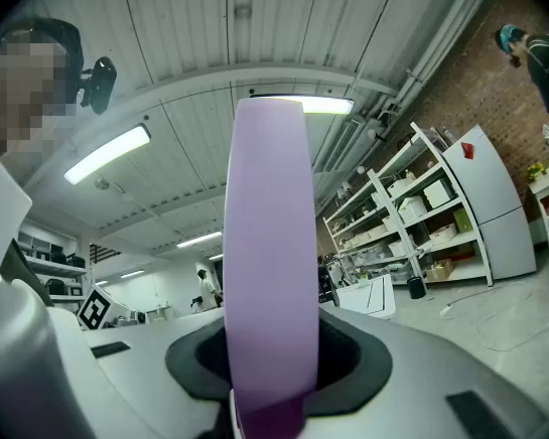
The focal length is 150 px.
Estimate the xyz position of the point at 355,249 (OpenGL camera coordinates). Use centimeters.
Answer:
(196.0, -71.0, -339.2)

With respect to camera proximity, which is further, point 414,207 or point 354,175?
point 354,175

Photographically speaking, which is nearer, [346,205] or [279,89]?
[279,89]

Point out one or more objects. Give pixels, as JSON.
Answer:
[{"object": "folder", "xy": [268, 276]}]

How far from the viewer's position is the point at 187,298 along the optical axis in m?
4.992

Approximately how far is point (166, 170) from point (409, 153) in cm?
356.7

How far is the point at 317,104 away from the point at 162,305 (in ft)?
24.712

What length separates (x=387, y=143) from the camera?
229.4cm

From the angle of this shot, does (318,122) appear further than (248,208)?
Yes

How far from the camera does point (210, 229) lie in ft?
15.157

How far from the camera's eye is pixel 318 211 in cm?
558.7

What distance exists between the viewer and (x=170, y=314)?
15.198 feet

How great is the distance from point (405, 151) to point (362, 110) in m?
1.141

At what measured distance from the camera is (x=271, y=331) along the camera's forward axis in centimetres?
6.0

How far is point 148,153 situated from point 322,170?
3.179 metres

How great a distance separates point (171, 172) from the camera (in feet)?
7.057

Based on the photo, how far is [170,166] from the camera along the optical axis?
2.035 metres

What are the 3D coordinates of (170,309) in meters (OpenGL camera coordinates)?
(-4.075, -3.444, -4.720)
